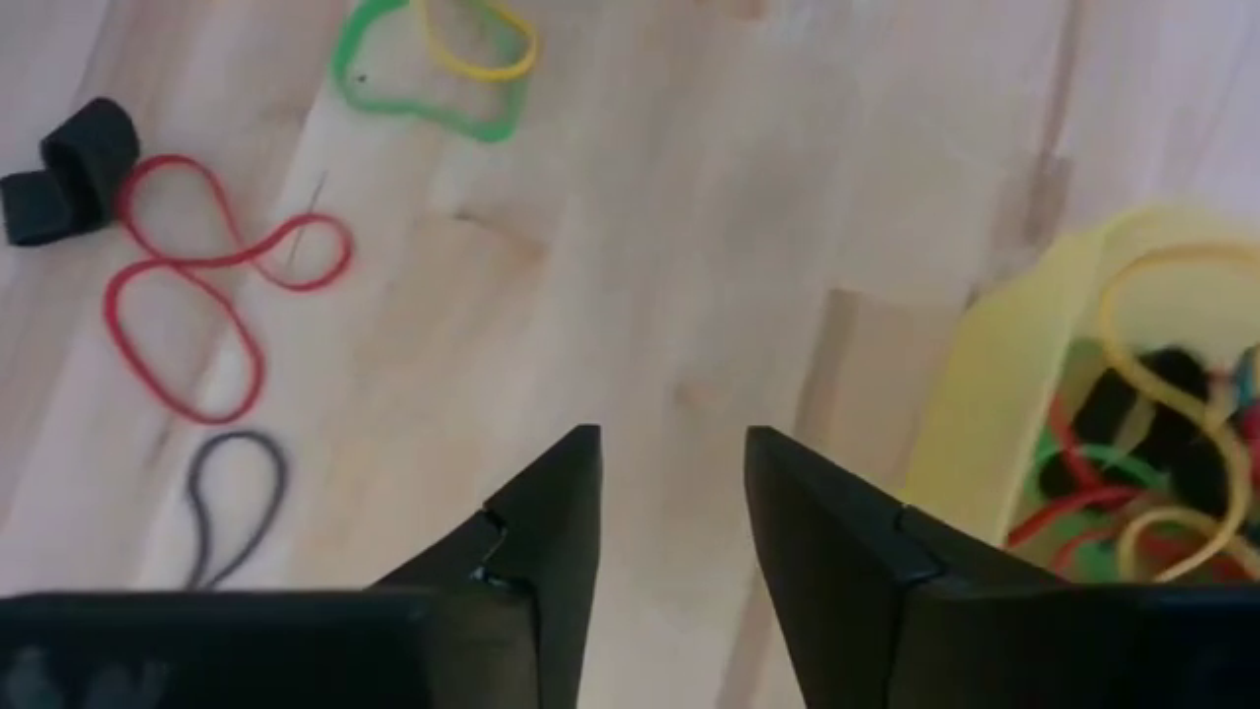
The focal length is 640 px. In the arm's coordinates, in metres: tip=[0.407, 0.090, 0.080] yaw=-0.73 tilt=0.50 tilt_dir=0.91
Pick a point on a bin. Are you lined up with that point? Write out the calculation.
Bin: at (1024, 375)
Where the gripper would land: (673, 454)
Offset right in the picture ~ 0.078 m
Offset up in the picture ~ 0.019 m
Picture right, in the arm's axes = (cos(yaw), sin(yaw)) = (cos(-0.73), sin(-0.73)) = (0.745, -0.667)
Picture up, in the arm's axes = (-sin(yaw), cos(yaw)) = (0.667, 0.745)
Move = offset right * picture right + offset up * picture up = 0.078 * (0.745, -0.667) + 0.019 * (0.667, 0.745) = (0.071, -0.038) m
New position = tip + move = (0.407, 0.090) + (0.071, -0.038) = (0.478, 0.052) m
Length of the move = sqrt(0.071**2 + (-0.038)**2) = 0.081 m
Lined up (within 0.02 m)? 0.081 >= 0.02, so no
